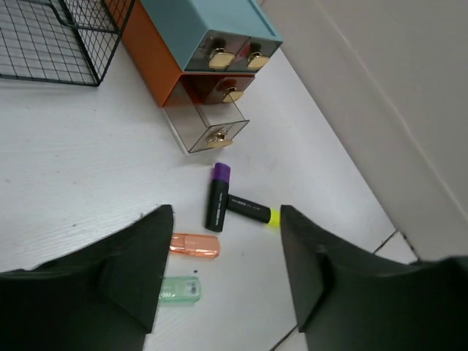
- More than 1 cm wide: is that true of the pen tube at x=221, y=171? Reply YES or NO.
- YES
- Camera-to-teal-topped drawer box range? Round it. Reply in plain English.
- 34 cm.
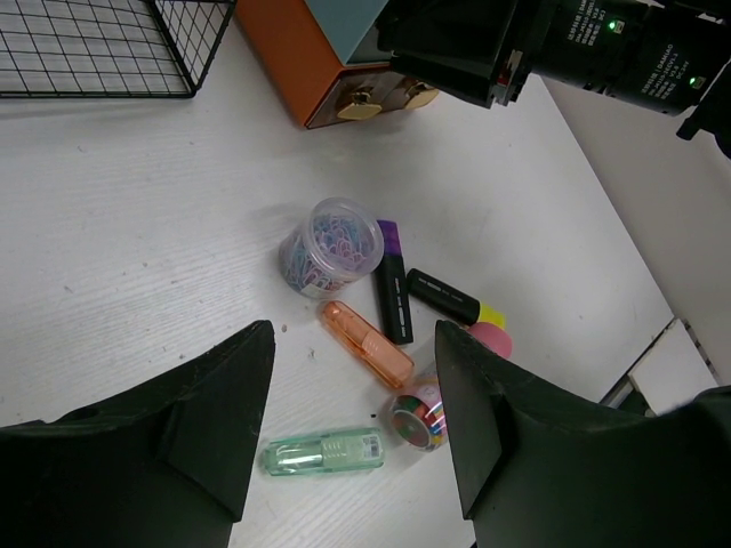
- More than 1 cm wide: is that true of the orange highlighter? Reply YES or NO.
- YES
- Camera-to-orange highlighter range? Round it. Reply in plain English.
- 34 cm.
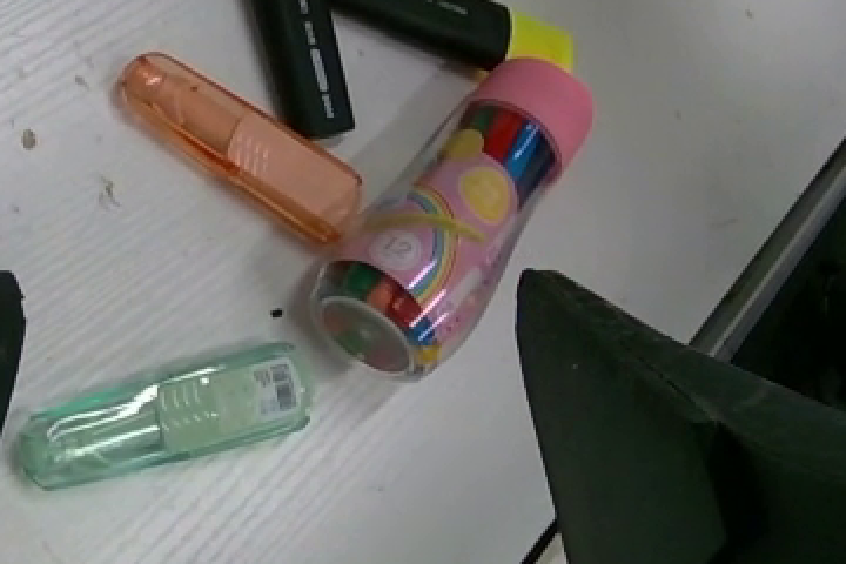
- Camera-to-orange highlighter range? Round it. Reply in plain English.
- 29 cm.
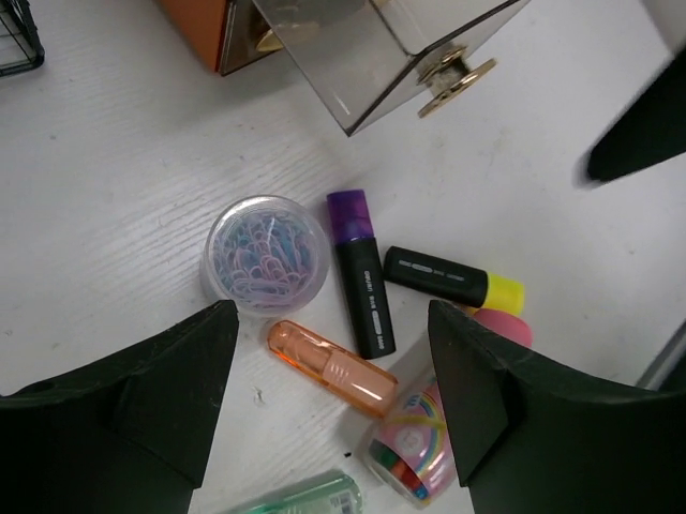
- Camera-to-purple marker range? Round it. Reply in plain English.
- 26 cm.
